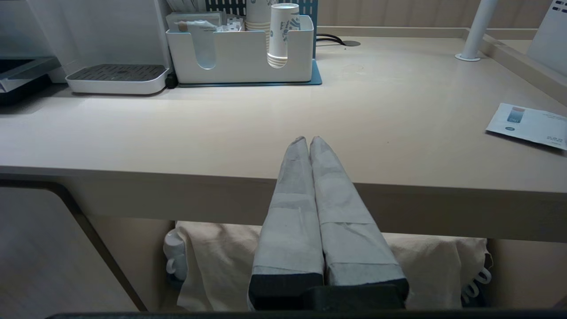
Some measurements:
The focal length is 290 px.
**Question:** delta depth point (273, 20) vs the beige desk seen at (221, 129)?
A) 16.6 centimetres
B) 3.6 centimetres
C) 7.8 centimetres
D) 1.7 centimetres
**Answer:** C

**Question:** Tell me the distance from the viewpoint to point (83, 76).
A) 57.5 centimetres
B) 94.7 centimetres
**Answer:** A

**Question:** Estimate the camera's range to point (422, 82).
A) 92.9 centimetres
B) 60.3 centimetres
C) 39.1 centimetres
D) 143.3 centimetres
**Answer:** B

